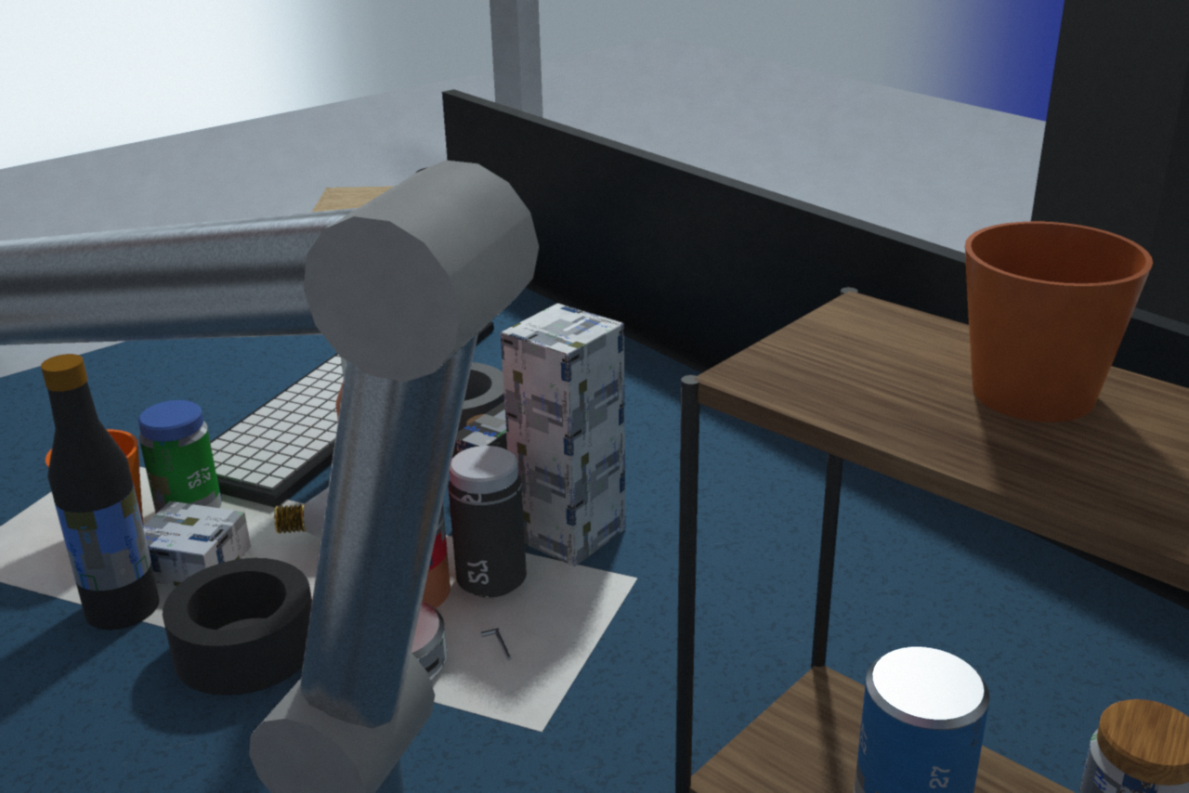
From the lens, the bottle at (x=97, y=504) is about 961mm away.
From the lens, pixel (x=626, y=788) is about 849mm away.
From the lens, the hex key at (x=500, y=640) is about 987mm away.
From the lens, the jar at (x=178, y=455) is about 1107mm away.
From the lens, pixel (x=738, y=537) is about 1116mm away.
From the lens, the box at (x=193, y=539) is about 1059mm away.
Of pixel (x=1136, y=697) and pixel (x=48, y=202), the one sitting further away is pixel (x=48, y=202).
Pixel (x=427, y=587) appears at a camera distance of 1016mm.
